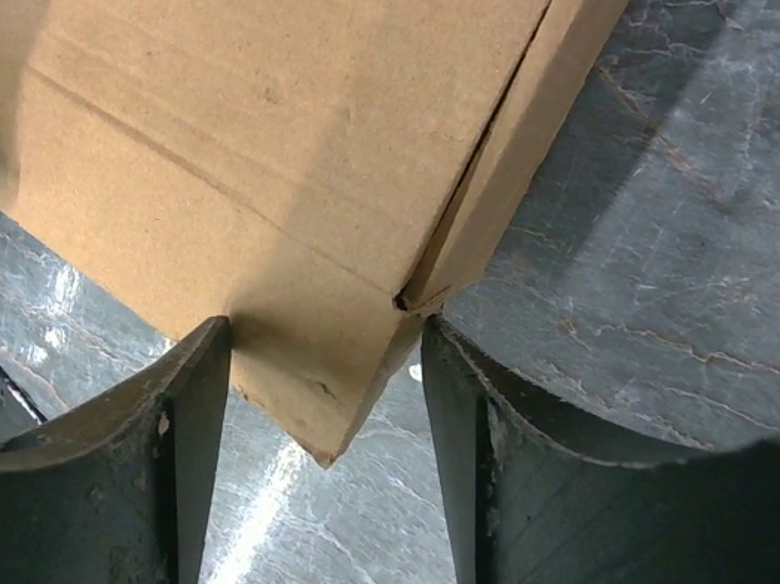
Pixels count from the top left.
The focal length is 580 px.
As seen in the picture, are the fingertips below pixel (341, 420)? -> No.
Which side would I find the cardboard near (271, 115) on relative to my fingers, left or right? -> I'm going with left.
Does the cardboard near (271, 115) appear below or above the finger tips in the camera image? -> The cardboard near (271, 115) appears above the finger tips in the camera image.
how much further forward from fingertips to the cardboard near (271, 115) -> Still 3.1 cm.
